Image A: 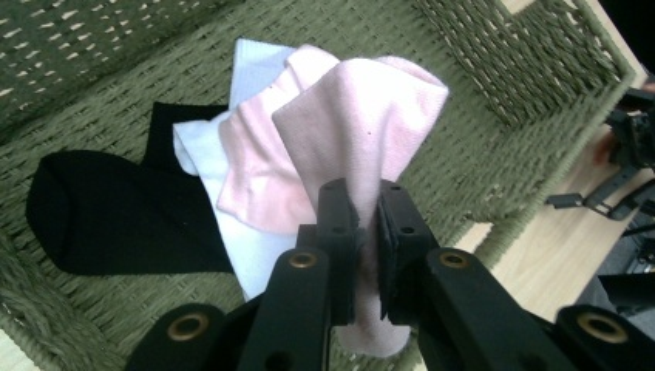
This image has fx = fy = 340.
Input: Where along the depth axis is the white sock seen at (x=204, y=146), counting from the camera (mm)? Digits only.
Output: 226
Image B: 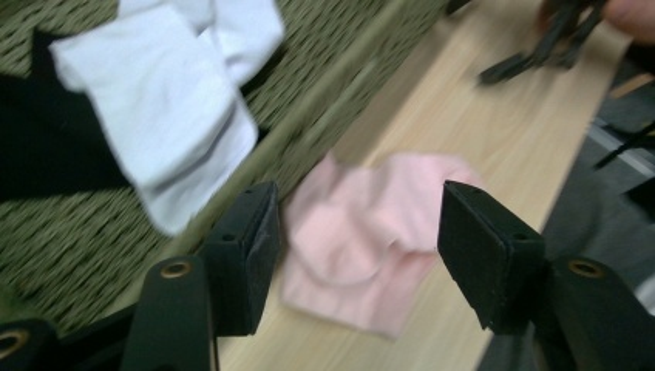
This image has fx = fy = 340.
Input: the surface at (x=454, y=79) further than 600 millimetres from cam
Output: no
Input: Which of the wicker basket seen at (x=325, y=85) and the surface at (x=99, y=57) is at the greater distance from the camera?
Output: surface at (x=99, y=57)
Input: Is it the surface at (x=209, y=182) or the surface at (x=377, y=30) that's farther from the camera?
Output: surface at (x=209, y=182)
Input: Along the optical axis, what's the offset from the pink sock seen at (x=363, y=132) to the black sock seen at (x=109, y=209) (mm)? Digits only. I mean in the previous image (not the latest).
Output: 120
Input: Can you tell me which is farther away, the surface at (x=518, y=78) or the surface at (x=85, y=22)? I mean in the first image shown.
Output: surface at (x=518, y=78)
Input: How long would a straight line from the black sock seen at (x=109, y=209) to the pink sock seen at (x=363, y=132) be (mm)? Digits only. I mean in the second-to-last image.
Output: 195
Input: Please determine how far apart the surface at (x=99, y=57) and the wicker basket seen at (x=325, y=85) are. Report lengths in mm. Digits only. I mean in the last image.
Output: 173
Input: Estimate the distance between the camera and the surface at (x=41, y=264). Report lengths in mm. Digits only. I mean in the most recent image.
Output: 197
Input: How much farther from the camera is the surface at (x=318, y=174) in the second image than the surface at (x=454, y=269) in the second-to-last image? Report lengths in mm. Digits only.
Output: 185
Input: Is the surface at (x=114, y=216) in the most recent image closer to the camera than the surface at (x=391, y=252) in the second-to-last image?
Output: no
